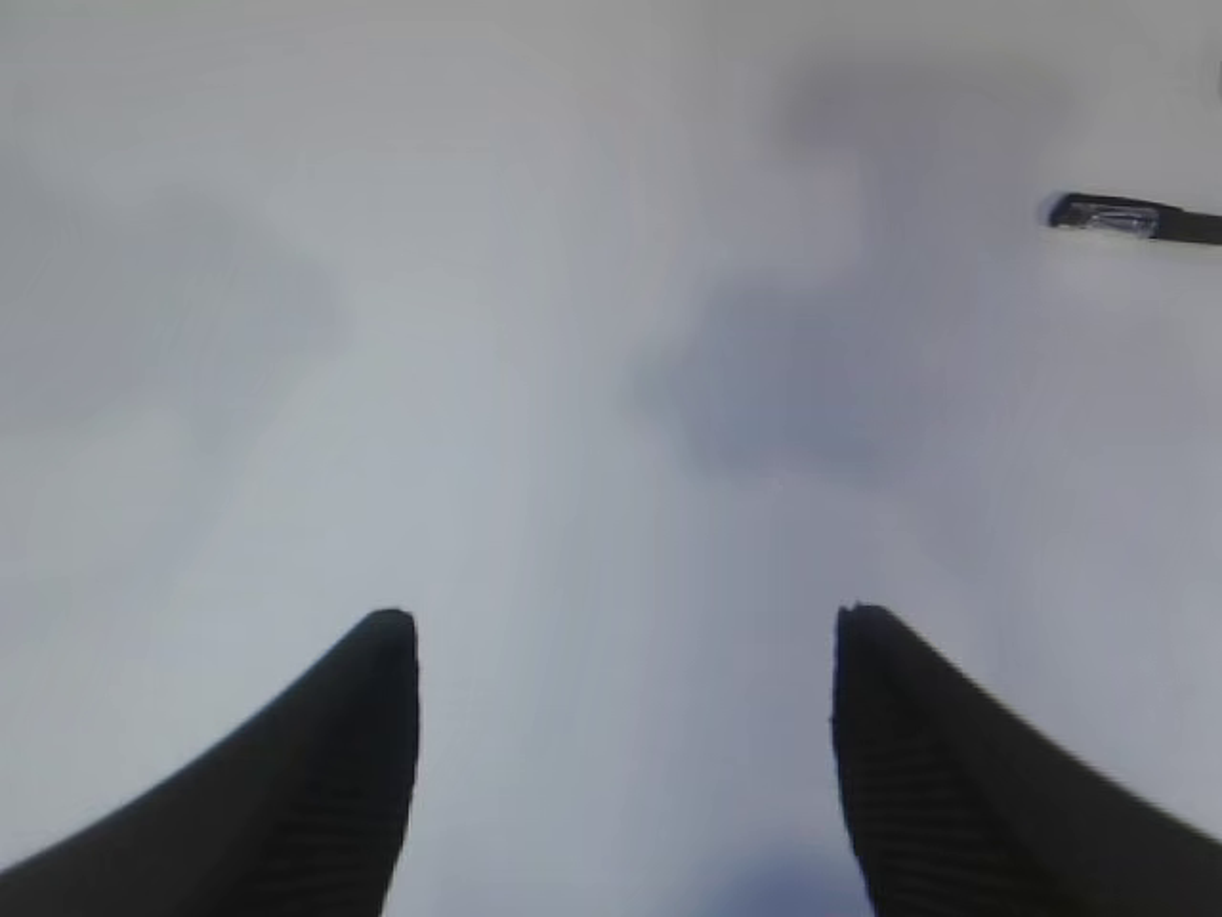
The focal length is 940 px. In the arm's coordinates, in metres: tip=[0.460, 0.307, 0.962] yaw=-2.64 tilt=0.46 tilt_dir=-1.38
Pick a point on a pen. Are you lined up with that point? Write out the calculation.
Pen: at (1131, 218)
Where the gripper would land: (534, 559)
Gap right in the image ≈ 0.209 m
Gap up in the image ≈ 0.121 m
Image right, in the arm's axes = (cos(yaw), sin(yaw)) = (cos(-2.64), sin(-2.64)) = (-0.877, -0.481)
Image up, in the arm's axes = (-sin(yaw), cos(yaw)) = (0.481, -0.877)
Move = gap right · image right + gap up · image up = 0.209 · (-0.877, -0.481) + 0.121 · (0.481, -0.877) = (-0.125, -0.207) m
Goal = tip + move = (0.460, 0.307) + (-0.125, -0.207) = (0.335, 0.100) m
Length of the move = √((-0.125)² + (-0.207)²) = 0.242 m
Lined up (within 0.02 m)? 0.242 ≥ 0.02, so no
